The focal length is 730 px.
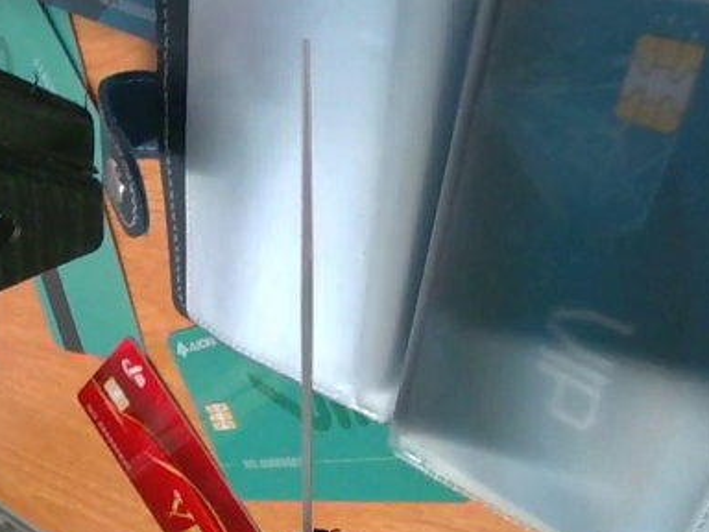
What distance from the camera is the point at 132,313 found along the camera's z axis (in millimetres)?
212

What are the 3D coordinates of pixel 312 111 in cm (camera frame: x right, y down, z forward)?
(-0.8, -2.8, 13.6)

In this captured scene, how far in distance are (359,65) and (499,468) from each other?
75 mm

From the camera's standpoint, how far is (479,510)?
15.5 cm

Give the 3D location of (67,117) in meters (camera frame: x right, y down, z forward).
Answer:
(-0.053, -0.027, 0.133)

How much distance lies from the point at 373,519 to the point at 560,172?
0.105 m

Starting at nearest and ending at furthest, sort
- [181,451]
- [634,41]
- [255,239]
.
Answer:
1. [634,41]
2. [255,239]
3. [181,451]

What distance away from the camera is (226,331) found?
0.174 m

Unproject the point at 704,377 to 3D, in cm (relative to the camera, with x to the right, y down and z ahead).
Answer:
(4.9, 1.6, 10.4)

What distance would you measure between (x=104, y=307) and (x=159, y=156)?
6.8 centimetres

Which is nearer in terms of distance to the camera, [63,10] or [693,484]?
[693,484]

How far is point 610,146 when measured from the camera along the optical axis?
0.103 m

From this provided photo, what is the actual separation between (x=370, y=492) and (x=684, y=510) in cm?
8.0

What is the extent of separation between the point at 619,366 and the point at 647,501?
0.023m

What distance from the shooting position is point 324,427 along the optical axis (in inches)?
6.95

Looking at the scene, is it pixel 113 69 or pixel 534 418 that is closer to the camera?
pixel 534 418

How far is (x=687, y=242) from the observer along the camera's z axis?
0.101 m

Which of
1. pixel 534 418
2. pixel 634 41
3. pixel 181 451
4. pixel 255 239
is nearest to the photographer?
pixel 634 41

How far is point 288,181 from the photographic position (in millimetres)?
146

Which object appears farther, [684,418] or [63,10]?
[63,10]

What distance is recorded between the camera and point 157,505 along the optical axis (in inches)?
9.47

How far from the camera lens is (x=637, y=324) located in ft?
0.353
